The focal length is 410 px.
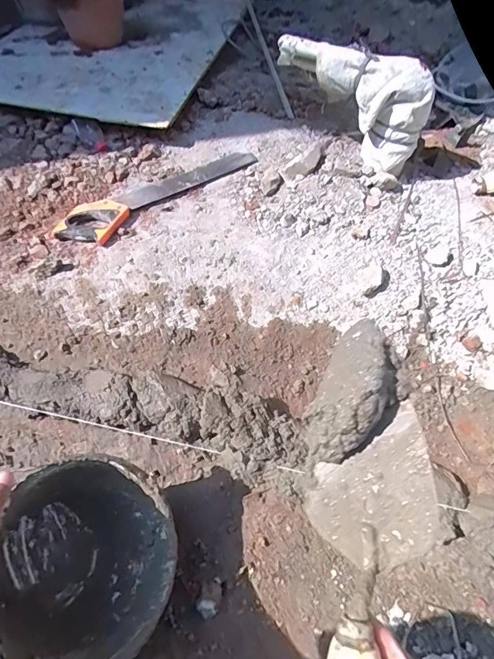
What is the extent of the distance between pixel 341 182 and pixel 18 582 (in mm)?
1007

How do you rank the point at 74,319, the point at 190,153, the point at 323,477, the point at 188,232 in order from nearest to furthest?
1. the point at 323,477
2. the point at 74,319
3. the point at 188,232
4. the point at 190,153

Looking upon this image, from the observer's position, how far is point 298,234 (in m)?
0.976

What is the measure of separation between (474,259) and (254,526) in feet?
2.411

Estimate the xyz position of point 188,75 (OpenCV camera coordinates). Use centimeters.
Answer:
(-16.8, -73.5, 119.3)

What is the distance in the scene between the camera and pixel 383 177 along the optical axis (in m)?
1.012

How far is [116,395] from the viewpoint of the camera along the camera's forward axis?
2.405 ft

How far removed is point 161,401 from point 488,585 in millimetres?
605

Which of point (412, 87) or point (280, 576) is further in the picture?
point (412, 87)

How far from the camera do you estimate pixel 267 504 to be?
27.89 inches

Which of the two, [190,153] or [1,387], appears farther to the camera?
[190,153]

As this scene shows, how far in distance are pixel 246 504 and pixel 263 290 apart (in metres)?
0.440

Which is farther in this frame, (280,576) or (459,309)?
(459,309)

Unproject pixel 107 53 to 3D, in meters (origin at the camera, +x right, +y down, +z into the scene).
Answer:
(-0.423, -0.834, 1.245)

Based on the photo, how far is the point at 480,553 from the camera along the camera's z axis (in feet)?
2.141

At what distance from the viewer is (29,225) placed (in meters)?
0.967

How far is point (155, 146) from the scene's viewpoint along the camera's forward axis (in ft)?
3.636

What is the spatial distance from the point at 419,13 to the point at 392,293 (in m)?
1.336

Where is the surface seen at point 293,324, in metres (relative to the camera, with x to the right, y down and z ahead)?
(0.100, -0.010, 0.893)

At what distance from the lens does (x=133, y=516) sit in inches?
24.85

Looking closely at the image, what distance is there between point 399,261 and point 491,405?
1.170 ft

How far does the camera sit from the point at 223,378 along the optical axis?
0.804 metres

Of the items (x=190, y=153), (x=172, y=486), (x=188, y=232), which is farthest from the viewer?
(x=190, y=153)
